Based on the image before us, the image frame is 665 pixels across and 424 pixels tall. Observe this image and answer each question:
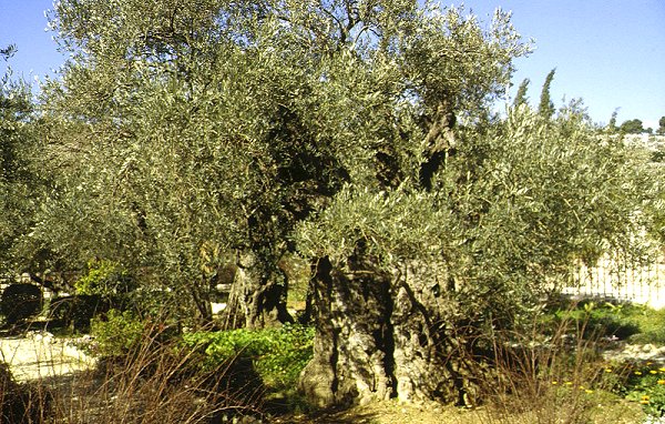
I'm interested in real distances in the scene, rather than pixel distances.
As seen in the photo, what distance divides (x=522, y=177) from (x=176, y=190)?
15.8 feet

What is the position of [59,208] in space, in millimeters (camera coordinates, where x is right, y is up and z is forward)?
(-4879, 69, 11414)

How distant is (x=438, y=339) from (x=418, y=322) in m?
0.45

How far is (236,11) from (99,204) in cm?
418

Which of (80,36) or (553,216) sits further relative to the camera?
(80,36)

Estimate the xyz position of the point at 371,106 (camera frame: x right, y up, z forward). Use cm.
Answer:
(58, 155, 938)

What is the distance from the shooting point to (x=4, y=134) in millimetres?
13477

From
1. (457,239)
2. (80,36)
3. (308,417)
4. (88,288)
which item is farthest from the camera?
(88,288)

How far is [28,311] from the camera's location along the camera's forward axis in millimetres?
17672

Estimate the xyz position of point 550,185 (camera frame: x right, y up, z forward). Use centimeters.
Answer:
(290, 35, 852)

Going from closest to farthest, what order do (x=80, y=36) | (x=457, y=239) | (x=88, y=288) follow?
1. (x=457, y=239)
2. (x=80, y=36)
3. (x=88, y=288)

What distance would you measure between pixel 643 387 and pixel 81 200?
10026 millimetres

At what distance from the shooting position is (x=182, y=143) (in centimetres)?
874

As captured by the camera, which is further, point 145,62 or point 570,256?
point 145,62

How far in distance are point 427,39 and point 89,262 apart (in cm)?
896

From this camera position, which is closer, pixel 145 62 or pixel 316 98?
pixel 316 98

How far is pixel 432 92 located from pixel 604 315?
9.37m

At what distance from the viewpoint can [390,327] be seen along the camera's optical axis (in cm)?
1045

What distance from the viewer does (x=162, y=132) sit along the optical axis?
891 cm

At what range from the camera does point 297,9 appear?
11289mm

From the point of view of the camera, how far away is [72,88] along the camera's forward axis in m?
12.5

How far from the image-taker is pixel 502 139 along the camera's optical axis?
9266 millimetres

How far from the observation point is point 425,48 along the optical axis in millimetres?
11008
